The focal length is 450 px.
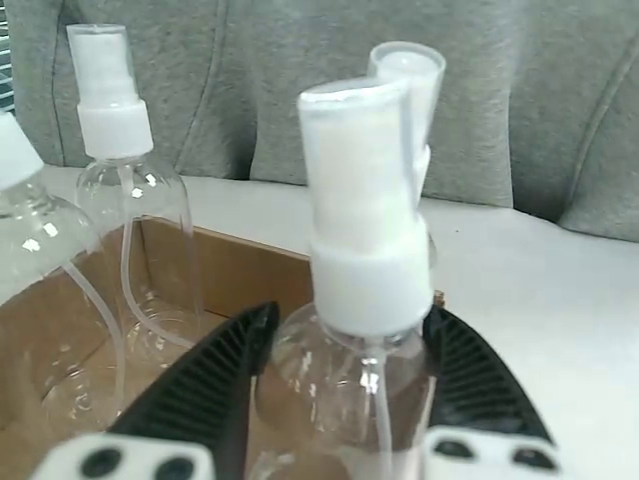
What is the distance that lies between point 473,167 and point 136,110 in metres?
0.235

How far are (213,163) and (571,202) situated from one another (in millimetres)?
272

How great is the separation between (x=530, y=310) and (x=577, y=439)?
83mm

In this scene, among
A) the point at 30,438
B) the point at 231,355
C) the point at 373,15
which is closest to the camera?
the point at 231,355

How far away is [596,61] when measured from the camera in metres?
0.247

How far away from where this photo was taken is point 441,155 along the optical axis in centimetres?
32.0

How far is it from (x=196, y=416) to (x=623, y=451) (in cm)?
19.5

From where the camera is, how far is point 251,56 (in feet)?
0.951

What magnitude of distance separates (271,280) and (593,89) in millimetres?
213

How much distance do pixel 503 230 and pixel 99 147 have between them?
0.277m

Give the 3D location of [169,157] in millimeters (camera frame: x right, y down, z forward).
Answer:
(-128, -67, 364)

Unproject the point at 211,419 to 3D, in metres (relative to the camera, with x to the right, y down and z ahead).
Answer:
(-0.022, 0.033, 0.084)

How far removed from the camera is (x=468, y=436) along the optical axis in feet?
0.257

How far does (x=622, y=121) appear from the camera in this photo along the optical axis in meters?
0.265

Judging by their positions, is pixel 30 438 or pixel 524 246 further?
pixel 524 246

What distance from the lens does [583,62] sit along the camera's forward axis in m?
0.249

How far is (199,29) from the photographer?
0.929 feet

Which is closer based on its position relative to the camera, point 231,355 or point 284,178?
point 231,355

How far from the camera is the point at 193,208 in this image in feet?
1.113

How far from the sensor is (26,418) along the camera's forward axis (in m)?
0.187

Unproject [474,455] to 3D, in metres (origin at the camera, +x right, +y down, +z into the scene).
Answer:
(0.024, 0.035, 0.074)

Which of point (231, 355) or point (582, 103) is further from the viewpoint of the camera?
point (582, 103)

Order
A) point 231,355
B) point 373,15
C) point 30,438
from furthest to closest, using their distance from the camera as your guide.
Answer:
1. point 373,15
2. point 30,438
3. point 231,355
